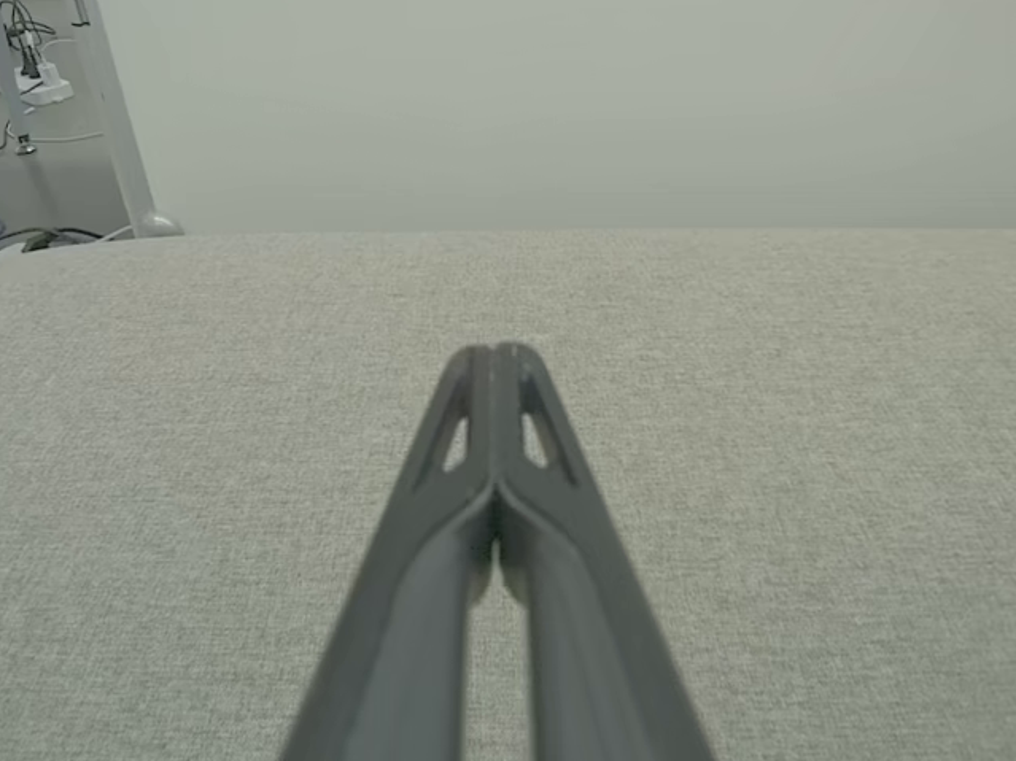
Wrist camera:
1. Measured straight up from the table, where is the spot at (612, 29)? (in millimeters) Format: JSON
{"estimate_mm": 39}
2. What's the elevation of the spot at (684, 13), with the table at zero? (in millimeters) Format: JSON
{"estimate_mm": 50}
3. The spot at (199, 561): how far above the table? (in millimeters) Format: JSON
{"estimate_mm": 0}
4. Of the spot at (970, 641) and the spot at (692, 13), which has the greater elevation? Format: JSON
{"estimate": "spot at (692, 13)"}
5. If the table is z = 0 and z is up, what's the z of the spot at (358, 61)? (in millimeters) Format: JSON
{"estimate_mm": 18}
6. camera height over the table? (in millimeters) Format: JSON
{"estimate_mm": 222}
